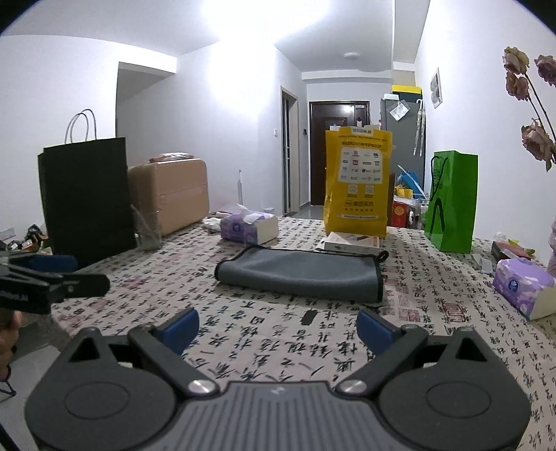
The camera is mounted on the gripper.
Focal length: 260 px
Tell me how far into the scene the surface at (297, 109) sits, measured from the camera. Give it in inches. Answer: Around 159.1 inches.
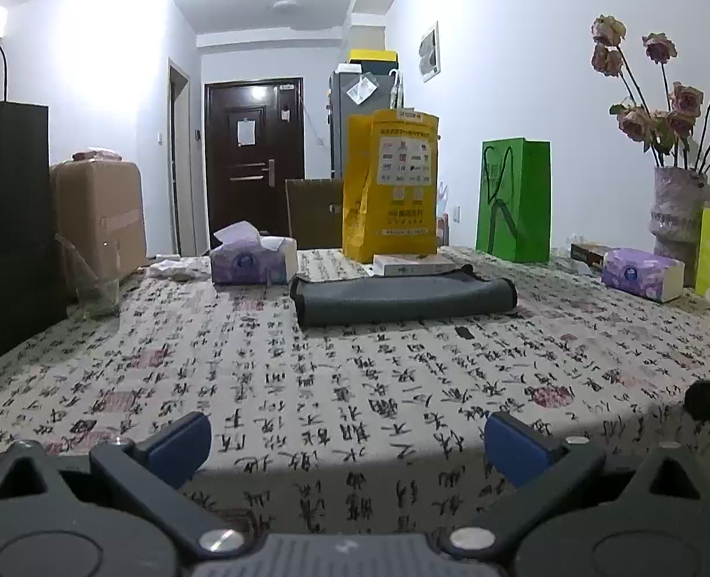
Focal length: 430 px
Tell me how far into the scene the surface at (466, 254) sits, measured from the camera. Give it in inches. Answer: Around 37.4 inches.
